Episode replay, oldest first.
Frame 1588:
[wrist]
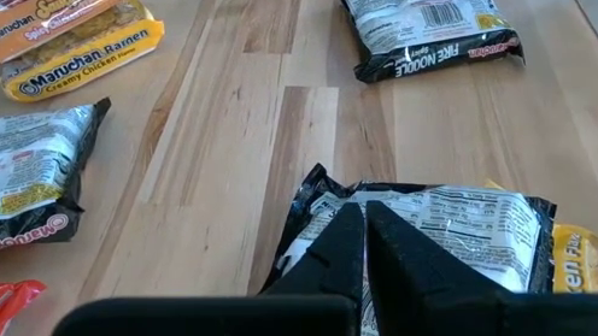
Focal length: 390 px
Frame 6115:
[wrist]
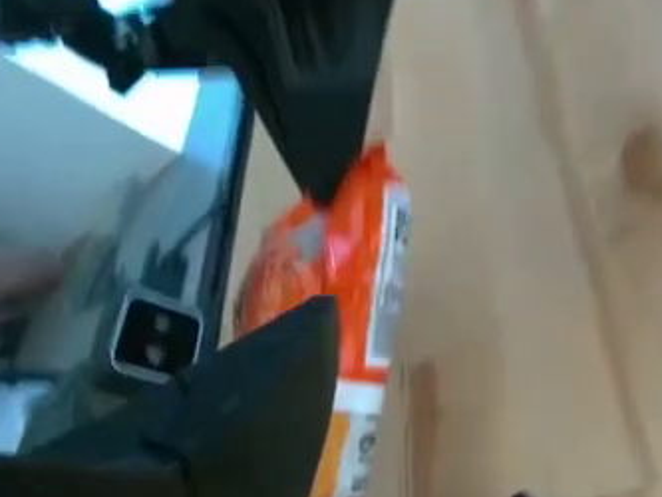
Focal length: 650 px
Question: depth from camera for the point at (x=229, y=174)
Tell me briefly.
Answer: The point at (x=229, y=174) sits about 18.6 in away.

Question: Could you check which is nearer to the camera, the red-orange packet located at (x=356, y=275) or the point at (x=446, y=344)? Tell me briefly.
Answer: The red-orange packet located at (x=356, y=275), by the look of it.

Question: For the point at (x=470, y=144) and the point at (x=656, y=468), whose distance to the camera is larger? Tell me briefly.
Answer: That would be the point at (x=470, y=144).

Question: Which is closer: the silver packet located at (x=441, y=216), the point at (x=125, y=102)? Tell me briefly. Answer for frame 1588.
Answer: the silver packet located at (x=441, y=216)

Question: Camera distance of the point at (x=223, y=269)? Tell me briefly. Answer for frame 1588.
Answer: The camera is 9.5 in from the point at (x=223, y=269).

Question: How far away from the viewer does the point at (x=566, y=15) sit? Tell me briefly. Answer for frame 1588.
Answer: Maybe 13.5 in.

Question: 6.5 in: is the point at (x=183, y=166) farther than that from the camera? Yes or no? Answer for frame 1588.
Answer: Yes

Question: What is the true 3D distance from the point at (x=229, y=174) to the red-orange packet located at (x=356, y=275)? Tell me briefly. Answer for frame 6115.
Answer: About 11.9 in, straight-line.

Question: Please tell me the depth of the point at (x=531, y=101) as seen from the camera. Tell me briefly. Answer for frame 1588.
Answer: 11.4 in from the camera.

